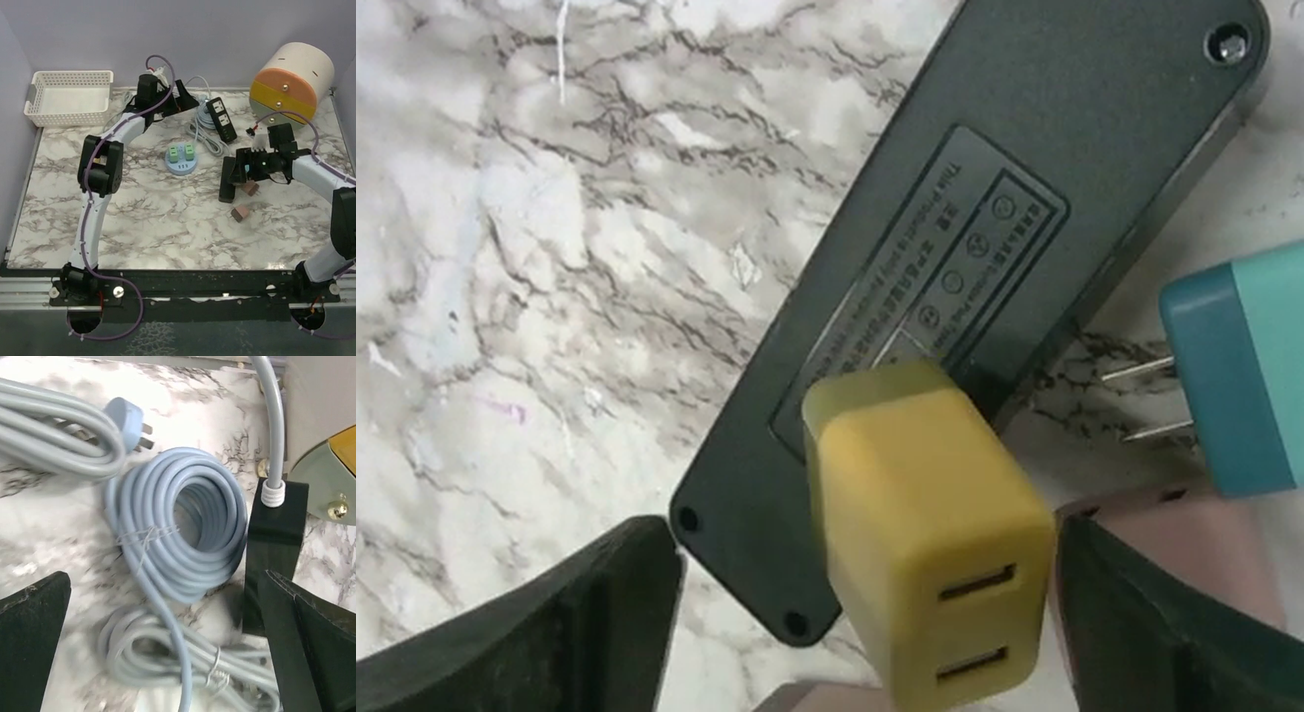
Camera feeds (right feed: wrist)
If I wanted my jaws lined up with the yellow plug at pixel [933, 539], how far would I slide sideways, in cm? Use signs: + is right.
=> 1.1
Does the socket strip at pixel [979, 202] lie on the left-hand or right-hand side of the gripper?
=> right
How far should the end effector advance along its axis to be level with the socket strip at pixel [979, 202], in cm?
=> 4.5
